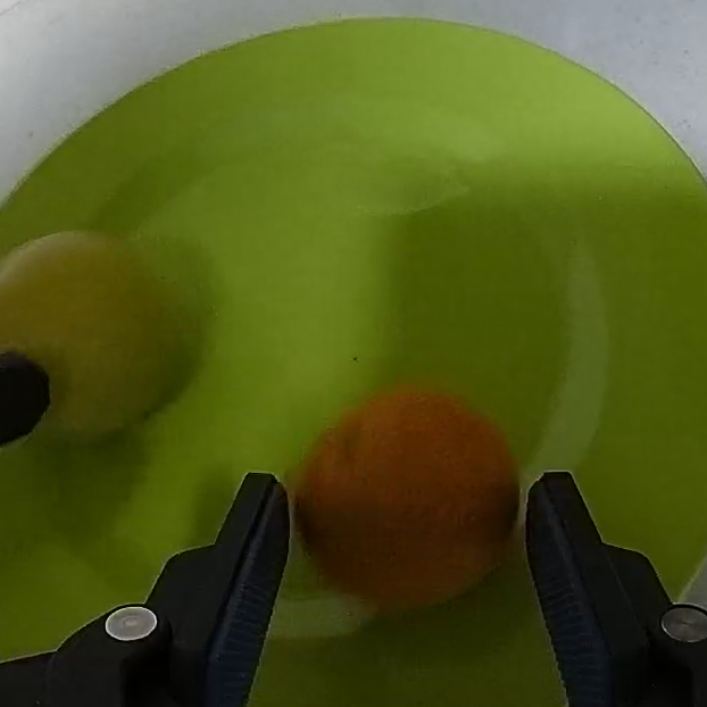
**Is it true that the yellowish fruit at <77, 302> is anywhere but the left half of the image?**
no

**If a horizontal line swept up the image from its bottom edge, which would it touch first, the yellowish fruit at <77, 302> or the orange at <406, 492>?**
the orange

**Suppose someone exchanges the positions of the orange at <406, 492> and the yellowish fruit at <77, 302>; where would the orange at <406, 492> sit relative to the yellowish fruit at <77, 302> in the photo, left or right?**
left

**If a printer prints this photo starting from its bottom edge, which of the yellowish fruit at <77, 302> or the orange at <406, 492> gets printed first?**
the orange

